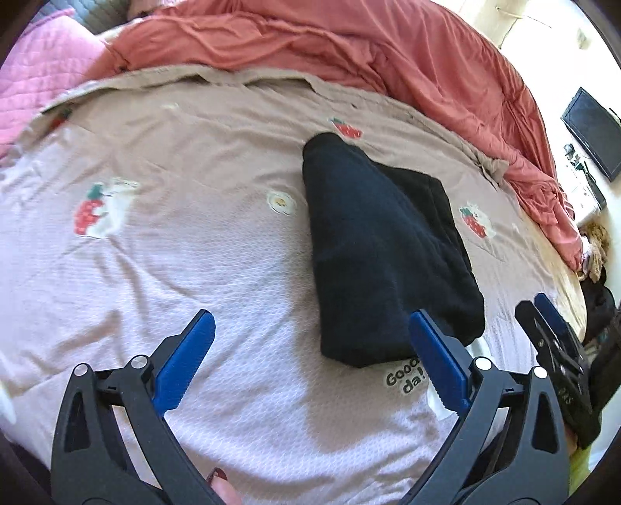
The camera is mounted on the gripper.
Prompt: What distance is the spot at pixel x=130, y=283 from the camera at in centimetres?
Response: It's about 16.4 centimetres away.

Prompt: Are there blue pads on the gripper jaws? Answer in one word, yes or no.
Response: Yes

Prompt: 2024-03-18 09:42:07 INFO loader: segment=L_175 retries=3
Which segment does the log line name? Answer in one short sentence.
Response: The log line names segment L_175.

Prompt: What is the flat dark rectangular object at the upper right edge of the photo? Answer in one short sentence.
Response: It looks like a screen, such as a monitor or TV.

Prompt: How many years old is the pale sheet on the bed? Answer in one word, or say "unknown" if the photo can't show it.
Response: Unknown

